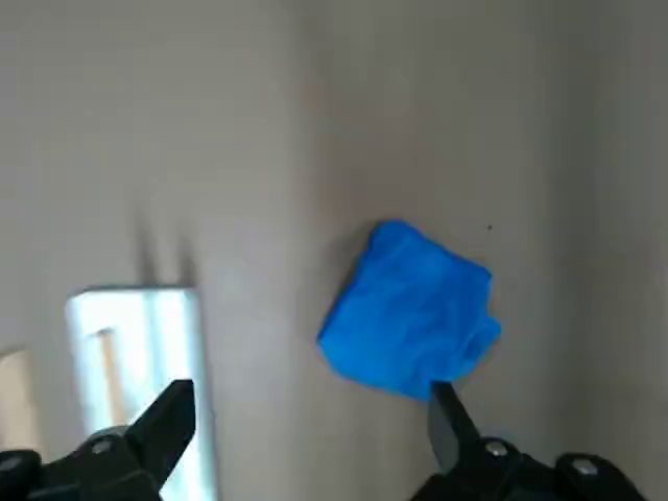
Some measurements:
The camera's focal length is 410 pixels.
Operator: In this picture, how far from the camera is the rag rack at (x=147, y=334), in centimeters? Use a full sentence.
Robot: The rag rack at (x=147, y=334) is at a depth of 34.7 centimeters.
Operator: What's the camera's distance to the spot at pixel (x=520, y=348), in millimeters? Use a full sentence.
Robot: The estimated depth of the spot at pixel (x=520, y=348) from the camera is 362 millimeters.
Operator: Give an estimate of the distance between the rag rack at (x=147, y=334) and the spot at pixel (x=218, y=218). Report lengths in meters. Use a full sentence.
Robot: Going straight from the rag rack at (x=147, y=334) to the spot at pixel (x=218, y=218) covers 0.119 meters.
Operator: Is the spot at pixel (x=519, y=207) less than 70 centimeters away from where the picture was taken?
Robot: Yes
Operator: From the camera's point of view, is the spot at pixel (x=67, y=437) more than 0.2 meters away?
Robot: Yes
